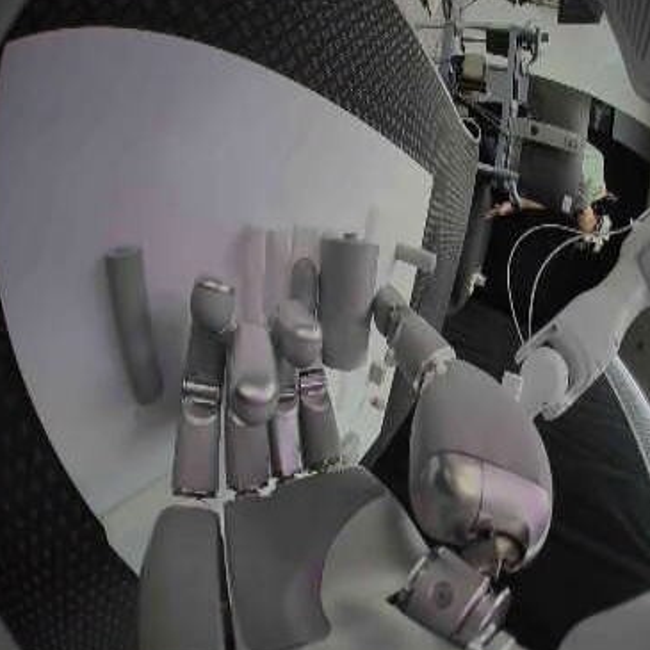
the grey cylinder near (349, 301) distance from viewpoint (centimeters): 13
the spot at pixel (490, 175) depth (centimeters): 93
the spot at pixel (285, 287) vs the spot at pixel (389, 77) farther: spot at pixel (389, 77)
